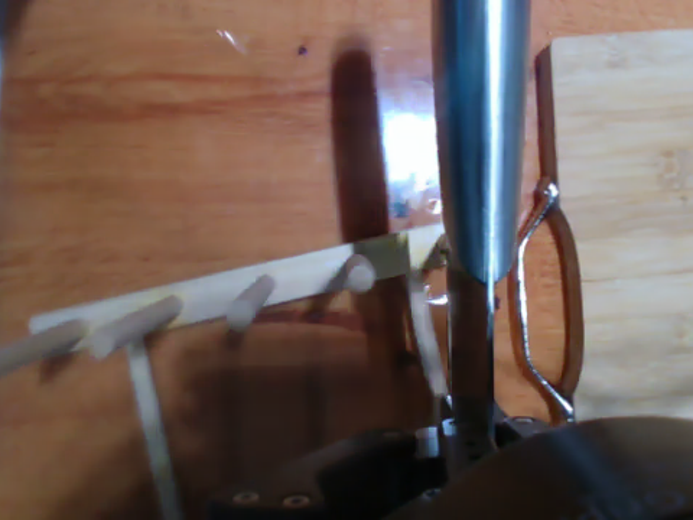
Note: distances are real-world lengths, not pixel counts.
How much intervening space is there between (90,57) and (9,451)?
19.1cm

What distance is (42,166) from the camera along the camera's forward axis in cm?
31.2

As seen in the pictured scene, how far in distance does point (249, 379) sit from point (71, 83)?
163 millimetres

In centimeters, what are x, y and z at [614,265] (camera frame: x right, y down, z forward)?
(12.3, 0.2, 29.9)

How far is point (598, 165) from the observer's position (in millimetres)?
299

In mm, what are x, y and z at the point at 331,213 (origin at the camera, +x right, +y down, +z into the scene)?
(-7, -23, 314)

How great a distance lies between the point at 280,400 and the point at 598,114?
20.0 cm

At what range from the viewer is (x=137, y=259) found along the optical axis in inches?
12.33

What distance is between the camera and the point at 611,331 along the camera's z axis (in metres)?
0.30

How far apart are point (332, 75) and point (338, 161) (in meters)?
0.04

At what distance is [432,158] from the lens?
31.4 centimetres

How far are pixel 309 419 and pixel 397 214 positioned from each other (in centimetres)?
10.8

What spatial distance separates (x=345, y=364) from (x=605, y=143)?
15.9 cm

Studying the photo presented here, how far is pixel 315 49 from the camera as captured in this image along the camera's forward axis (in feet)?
1.03

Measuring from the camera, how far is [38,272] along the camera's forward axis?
313 mm

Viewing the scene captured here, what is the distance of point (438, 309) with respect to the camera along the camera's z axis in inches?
12.33

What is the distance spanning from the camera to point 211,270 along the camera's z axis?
31.4 centimetres

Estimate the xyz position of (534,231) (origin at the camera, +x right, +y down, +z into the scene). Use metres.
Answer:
(0.091, -0.014, 0.315)
